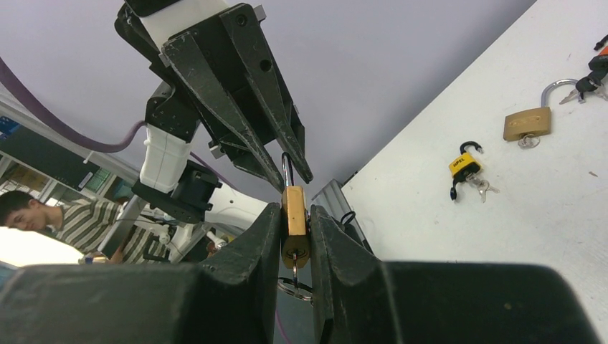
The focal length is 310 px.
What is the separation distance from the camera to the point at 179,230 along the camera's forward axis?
146.3 centimetres

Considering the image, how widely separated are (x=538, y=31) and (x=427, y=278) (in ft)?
2.716

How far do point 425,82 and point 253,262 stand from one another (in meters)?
0.823

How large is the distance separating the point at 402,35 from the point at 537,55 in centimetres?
27.2

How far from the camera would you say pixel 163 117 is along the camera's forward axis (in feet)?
1.154

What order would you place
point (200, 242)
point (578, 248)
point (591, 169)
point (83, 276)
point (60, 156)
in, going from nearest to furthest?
point (83, 276)
point (578, 248)
point (591, 169)
point (60, 156)
point (200, 242)

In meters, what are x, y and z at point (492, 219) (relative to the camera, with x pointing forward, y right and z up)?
(0.499, 0.309, -0.078)

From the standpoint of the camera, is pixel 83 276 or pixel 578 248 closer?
pixel 83 276

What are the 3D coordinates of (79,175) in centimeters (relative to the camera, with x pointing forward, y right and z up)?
(84.5, -60.9, -1.2)

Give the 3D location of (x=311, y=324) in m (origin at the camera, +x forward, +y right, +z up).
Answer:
(0.620, 0.019, -0.305)

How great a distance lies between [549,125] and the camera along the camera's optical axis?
1.659 ft

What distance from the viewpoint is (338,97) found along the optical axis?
0.772m

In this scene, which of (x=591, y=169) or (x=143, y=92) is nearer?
(x=591, y=169)

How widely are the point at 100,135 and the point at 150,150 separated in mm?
376

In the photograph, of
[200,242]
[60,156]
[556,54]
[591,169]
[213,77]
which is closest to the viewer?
[213,77]

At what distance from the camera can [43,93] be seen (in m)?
0.640

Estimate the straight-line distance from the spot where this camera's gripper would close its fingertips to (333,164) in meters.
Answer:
0.725

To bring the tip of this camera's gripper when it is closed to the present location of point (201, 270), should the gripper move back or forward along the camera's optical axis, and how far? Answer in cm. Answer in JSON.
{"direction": "back", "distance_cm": 11.1}

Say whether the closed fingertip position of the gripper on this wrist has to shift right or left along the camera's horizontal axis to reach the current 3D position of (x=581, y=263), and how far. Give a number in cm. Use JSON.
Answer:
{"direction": "right", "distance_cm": 35.4}

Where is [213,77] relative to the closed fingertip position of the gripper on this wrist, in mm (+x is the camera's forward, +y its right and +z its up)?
(51, -54, 79)

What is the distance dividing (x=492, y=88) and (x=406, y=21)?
0.242m

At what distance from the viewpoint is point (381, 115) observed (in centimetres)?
81.6

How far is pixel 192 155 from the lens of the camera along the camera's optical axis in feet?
2.439

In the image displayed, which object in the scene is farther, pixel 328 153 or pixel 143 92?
pixel 328 153

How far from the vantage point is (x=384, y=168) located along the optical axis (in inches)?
30.13

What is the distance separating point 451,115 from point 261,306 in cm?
73.1

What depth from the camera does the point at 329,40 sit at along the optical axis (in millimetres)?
700
